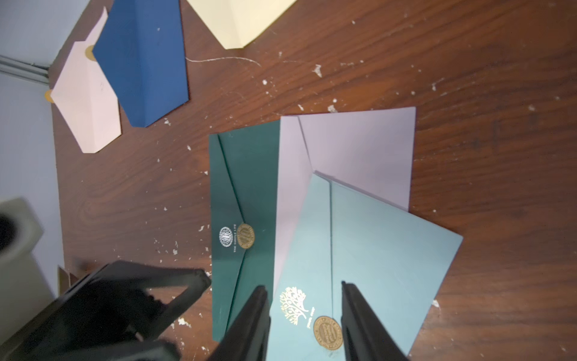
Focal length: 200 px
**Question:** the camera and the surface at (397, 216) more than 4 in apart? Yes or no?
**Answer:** Yes

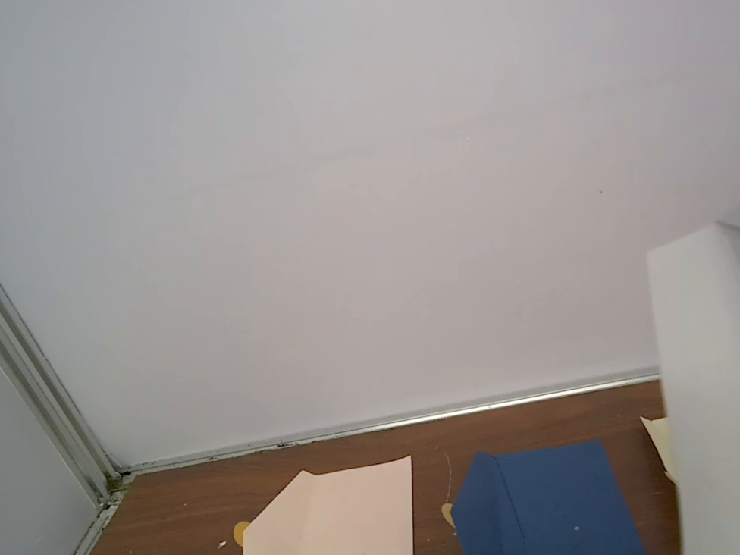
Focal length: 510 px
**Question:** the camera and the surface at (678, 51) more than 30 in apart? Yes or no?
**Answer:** No

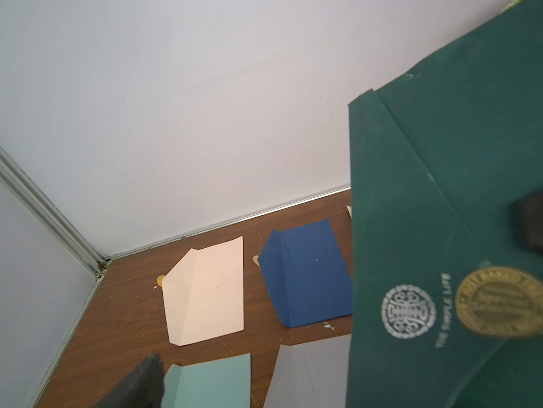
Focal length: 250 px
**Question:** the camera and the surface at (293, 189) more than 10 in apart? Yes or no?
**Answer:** Yes

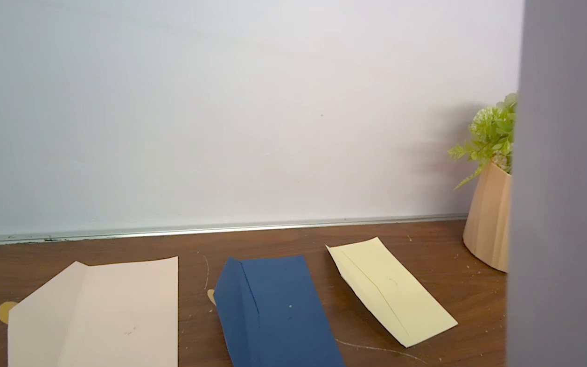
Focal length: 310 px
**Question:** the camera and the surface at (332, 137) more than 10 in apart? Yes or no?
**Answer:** Yes

